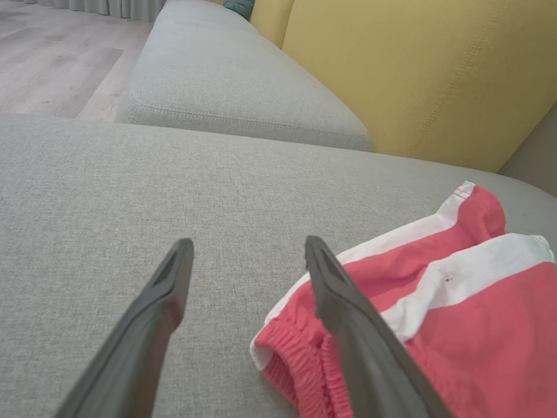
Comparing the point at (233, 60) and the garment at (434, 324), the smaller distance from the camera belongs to the garment at (434, 324).
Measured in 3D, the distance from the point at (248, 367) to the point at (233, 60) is 76.6 cm.
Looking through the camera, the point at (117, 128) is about 33.3 cm away.
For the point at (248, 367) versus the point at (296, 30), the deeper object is the point at (296, 30).
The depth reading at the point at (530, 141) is 71.1 cm.
